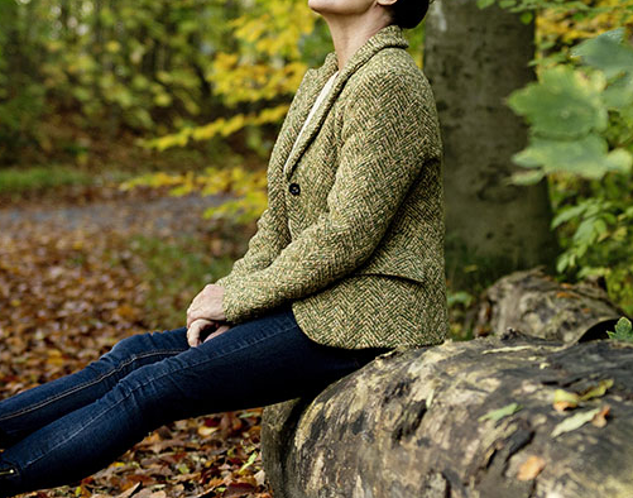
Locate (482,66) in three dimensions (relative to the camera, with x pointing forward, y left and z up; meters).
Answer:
(5.39, -0.85, 0.94)

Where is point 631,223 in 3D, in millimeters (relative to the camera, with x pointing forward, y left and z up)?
(5326, -1595, 131)

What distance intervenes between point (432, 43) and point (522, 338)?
10.1 feet

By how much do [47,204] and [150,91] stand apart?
318 inches

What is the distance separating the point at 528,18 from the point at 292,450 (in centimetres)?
278

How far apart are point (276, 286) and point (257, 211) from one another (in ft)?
14.9

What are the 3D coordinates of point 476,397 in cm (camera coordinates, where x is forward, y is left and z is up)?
(233, -35, -32)

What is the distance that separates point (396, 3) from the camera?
10.6 feet

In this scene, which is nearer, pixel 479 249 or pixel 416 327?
pixel 416 327

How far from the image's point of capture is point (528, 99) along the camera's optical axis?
1.17 metres

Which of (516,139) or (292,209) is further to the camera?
(516,139)

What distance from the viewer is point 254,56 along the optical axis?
8.05 meters

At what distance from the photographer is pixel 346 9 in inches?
126

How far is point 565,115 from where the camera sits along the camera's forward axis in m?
1.18

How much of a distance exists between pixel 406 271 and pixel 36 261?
7.16 m

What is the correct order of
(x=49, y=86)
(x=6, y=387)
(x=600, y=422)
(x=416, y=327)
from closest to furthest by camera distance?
(x=600, y=422), (x=416, y=327), (x=6, y=387), (x=49, y=86)

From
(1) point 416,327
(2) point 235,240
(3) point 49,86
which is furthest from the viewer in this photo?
(3) point 49,86

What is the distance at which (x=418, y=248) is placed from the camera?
3039mm

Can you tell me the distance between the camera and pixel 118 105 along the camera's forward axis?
71.4 ft

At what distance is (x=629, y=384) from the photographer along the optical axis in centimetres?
212

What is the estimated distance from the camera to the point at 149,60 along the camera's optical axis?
75.8 feet

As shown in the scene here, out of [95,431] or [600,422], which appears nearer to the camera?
[600,422]

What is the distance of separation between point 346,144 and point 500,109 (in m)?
2.64
